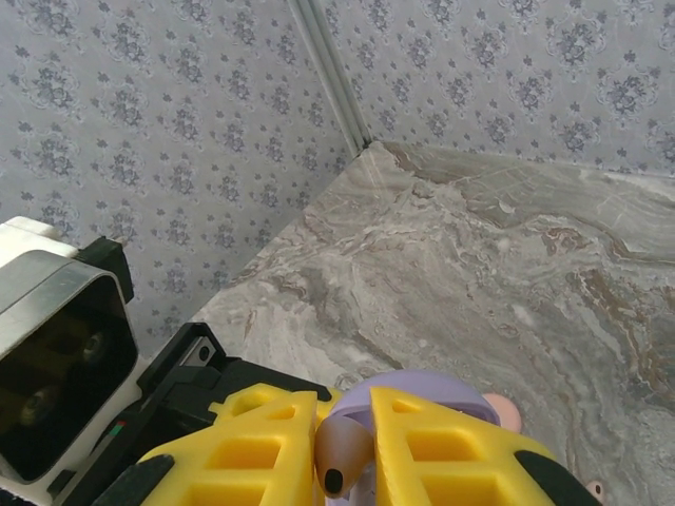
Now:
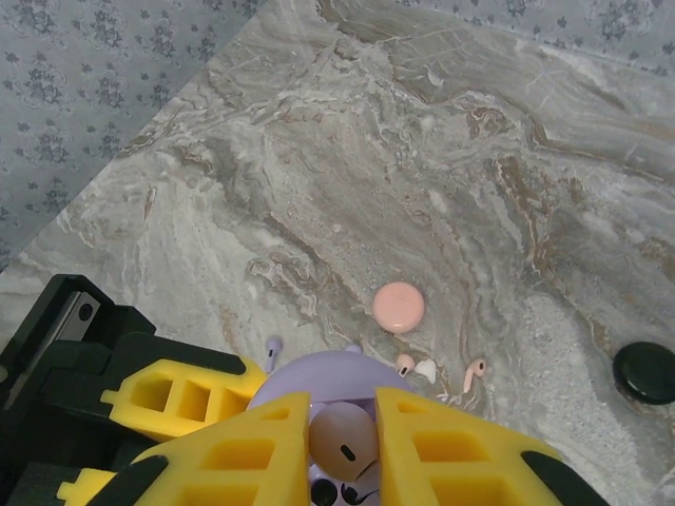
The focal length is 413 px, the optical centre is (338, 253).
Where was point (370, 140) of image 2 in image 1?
[450, 263]
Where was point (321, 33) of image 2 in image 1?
[399, 179]
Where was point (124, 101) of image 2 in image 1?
[235, 243]
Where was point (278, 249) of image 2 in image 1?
[367, 364]
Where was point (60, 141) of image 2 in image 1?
[182, 275]
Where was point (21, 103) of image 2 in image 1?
[160, 246]
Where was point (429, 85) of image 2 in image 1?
[502, 213]
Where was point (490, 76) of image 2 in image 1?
[560, 201]
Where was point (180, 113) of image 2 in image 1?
[280, 249]
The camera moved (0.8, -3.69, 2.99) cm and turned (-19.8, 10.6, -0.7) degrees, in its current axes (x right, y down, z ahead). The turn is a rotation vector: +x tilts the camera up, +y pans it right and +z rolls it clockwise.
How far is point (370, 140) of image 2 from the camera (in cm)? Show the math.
In image 1: (450, 263)
Lens distortion: small
Without the rotation = (450, 263) rotated by (19.8, -10.6, 0.7) degrees = (375, 118)
Shift in y = 118 - 140 = -22 px
Pixels from centre = 118 - 253 = -135 px
Depth = (focal length · move down - pixels from centre · move ahead) / shift = (413 · (-3.69) - (-135) · 2.99) / (-22) = (-1523.97 - (-403.65)) / (-22) = -1120.32 / (-22) = 50.9 cm
